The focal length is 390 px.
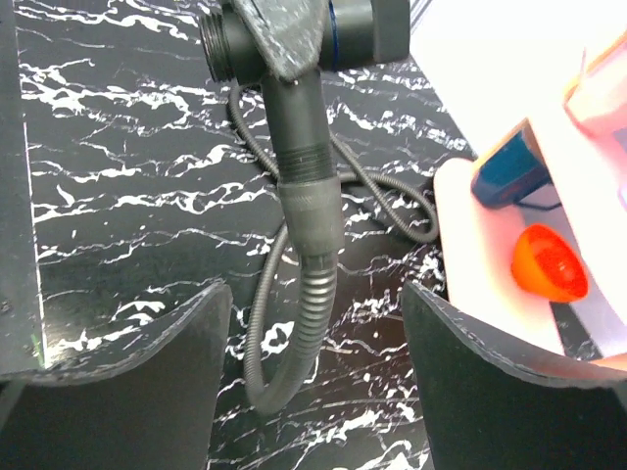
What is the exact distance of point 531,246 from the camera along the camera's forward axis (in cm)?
51.7

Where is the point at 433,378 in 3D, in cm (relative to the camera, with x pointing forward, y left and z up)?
(10.7, -3.2, -3.9)

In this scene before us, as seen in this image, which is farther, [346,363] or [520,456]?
[346,363]

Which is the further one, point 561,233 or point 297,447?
point 561,233

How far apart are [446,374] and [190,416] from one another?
68 mm

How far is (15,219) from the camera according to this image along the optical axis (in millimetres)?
313

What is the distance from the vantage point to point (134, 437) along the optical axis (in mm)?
73

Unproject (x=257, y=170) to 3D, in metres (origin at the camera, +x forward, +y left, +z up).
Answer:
(0.451, 0.071, 0.080)

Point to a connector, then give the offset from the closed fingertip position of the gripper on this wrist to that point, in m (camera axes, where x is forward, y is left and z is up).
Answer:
(299, 147), offset (-0.026, 0.004, 0.049)

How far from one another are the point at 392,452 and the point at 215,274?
0.233 metres

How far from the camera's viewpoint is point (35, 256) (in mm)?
299

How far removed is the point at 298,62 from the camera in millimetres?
108

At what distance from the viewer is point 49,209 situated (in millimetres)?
320

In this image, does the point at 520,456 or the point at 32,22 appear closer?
the point at 520,456

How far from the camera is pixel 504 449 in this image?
0.070 metres

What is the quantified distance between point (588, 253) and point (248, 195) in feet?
1.095

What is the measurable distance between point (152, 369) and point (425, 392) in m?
0.080

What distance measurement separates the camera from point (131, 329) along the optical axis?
0.991 ft
